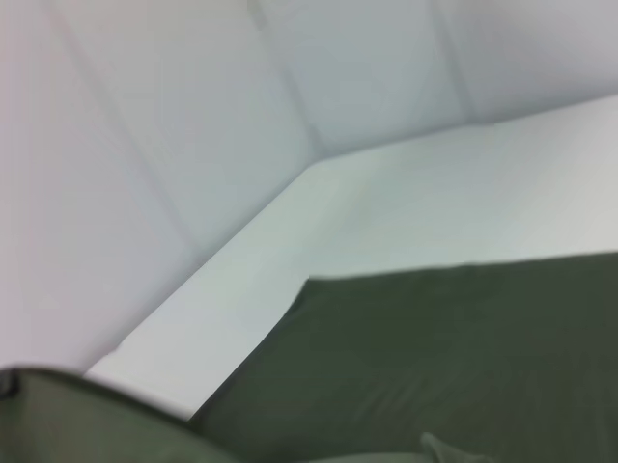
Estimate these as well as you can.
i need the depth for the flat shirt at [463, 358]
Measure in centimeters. 52.3
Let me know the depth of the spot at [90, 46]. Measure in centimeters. 94.2
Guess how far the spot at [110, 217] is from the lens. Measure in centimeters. 97.4
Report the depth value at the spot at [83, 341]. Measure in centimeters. 94.3
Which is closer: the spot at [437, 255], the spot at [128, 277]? spot at [437, 255]
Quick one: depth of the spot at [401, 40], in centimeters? 102.9
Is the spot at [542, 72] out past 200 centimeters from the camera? no
